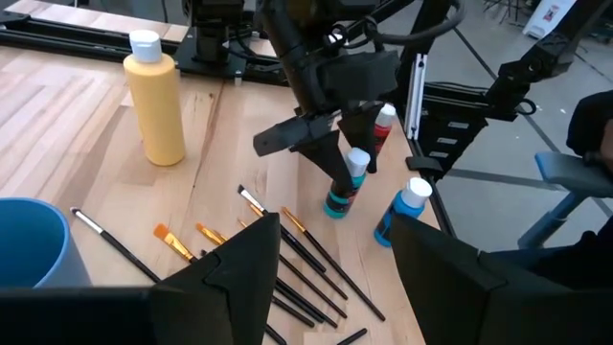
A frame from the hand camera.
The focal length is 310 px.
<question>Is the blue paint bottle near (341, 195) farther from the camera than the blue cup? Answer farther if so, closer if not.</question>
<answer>farther</answer>
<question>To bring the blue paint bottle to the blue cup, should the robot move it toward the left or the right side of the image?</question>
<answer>left</answer>
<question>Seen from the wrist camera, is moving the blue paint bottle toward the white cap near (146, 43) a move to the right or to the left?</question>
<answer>left</answer>
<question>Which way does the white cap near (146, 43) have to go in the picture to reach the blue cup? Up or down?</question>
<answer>down</answer>
